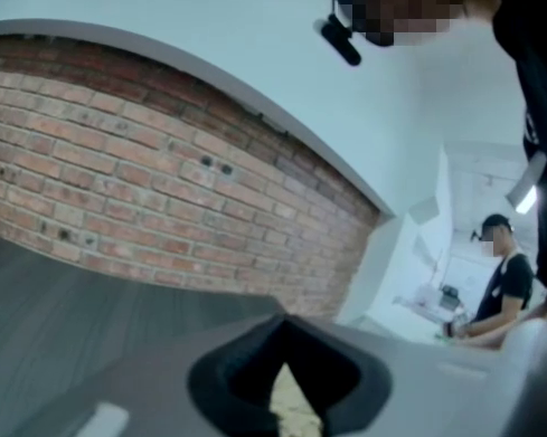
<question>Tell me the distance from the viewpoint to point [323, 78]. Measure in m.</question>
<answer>about 0.513 m</answer>
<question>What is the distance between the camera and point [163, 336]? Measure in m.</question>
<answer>about 0.296 m</answer>
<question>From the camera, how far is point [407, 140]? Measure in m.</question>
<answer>about 0.911 m</answer>
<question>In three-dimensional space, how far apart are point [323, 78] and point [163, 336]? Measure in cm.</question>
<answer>about 92.0 cm</answer>
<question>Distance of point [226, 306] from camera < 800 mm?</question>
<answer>yes</answer>
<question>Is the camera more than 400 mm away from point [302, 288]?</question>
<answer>yes</answer>
